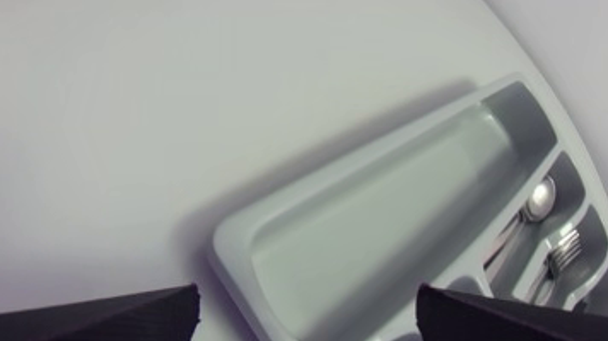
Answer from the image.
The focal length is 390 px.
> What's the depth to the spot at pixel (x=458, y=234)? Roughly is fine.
It's about 10 inches away.
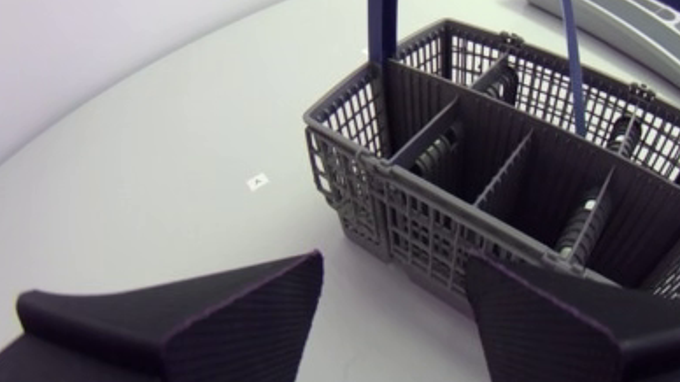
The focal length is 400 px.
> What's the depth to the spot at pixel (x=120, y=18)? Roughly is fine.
It's about 20 inches away.
